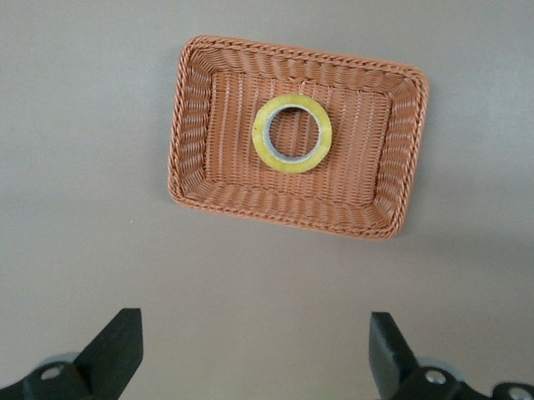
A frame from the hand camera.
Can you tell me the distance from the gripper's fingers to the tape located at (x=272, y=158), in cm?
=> It measures 40.8cm.
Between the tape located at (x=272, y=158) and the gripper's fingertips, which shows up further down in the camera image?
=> The gripper's fingertips are further down in the camera image.
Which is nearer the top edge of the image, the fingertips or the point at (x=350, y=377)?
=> The fingertips are nearer the top of the image than the point at (x=350, y=377).
